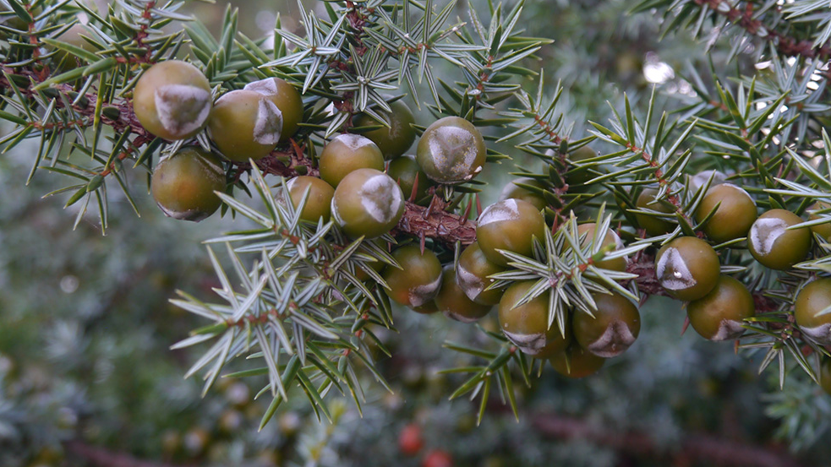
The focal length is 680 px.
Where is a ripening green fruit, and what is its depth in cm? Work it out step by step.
Pixel: (172, 100)
Opposite edges: (160, 62), (184, 138)
Size in the image = sqrt((184 - 160)**2 + (138 - 62)**2) = 80 px
Actual size ~ 1.1 cm
Distance from the camera = focal length * actual size / size in the image = 680 * 1.1 / 80 = 9.4 cm
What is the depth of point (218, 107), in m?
0.095
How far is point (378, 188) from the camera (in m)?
0.092
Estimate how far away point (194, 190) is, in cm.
9.7
